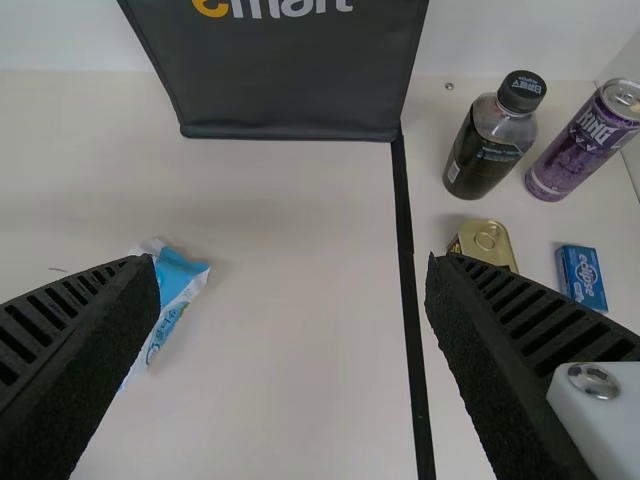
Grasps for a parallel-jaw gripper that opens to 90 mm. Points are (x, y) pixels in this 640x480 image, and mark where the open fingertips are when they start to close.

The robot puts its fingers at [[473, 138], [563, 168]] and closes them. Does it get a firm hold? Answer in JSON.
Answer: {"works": false, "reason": "misses"}

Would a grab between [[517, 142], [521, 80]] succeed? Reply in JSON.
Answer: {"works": true}

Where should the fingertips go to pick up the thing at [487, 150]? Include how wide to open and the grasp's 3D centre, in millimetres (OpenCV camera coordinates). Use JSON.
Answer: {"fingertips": [[467, 102], [553, 125]], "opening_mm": 88, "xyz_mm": [191, -127, 394]}

